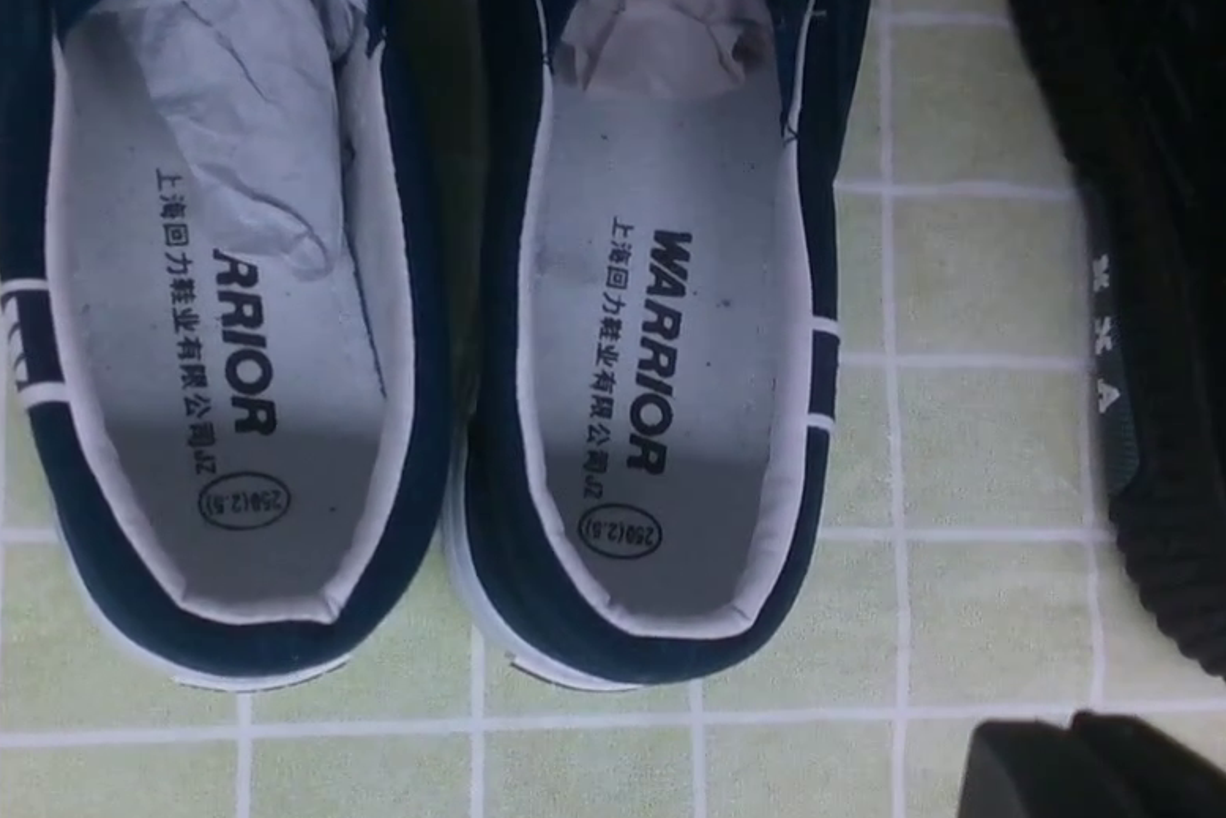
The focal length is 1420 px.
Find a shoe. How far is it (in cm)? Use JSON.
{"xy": [212, 199], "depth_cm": 26.1}
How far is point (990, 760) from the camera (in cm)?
11.0
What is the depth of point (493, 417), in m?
0.245
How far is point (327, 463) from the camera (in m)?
0.259
